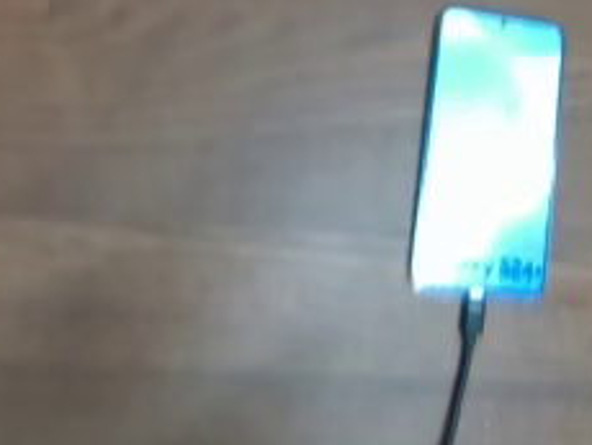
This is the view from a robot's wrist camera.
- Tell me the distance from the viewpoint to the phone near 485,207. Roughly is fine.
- approximately 46 cm
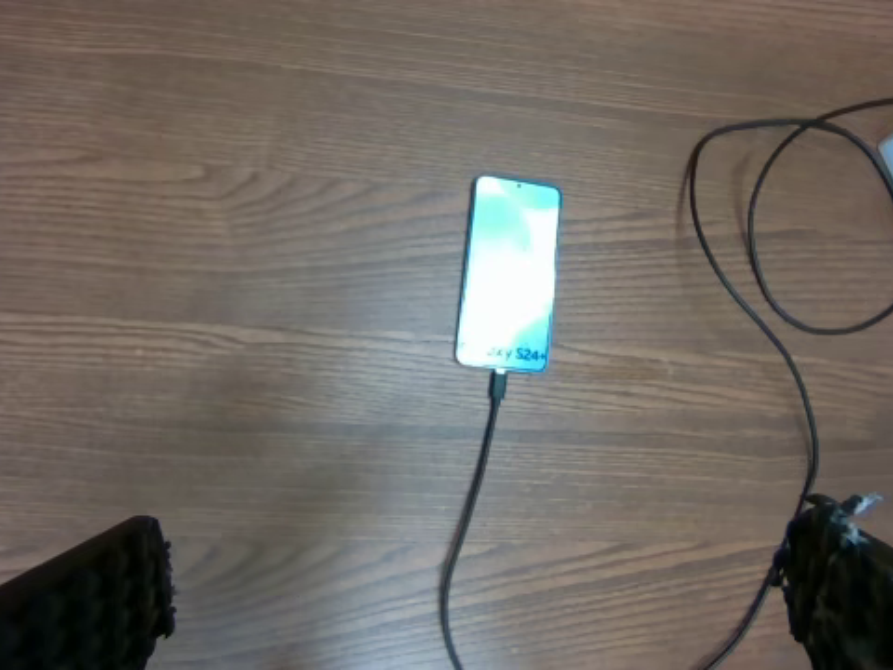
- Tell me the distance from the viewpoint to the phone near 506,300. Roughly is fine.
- approximately 49 cm
